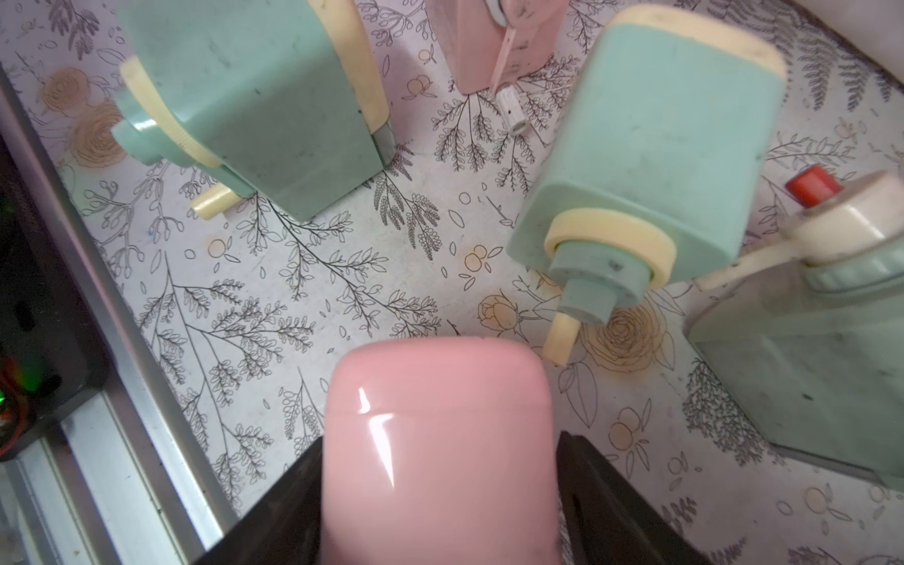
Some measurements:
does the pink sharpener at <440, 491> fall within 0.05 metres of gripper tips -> Yes.
